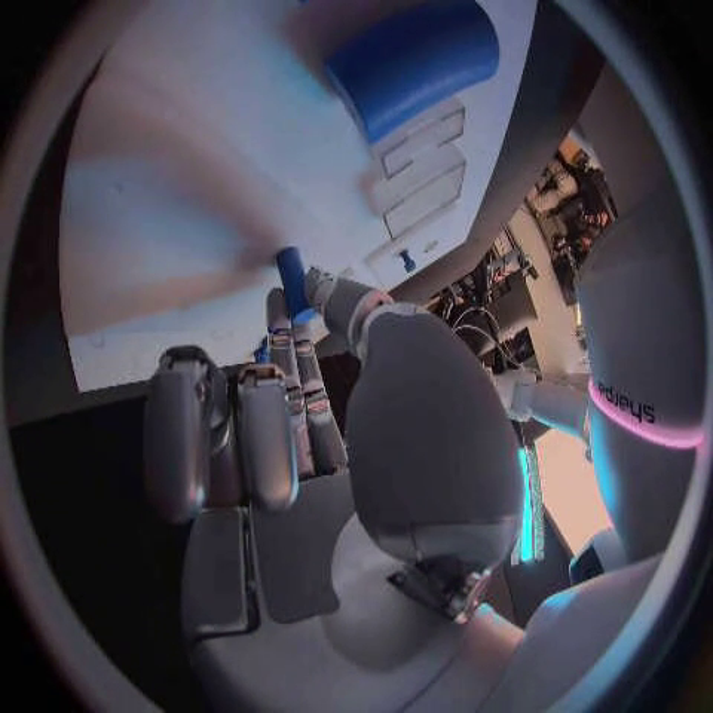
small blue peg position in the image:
[293, 281]
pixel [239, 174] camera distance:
6.9 cm
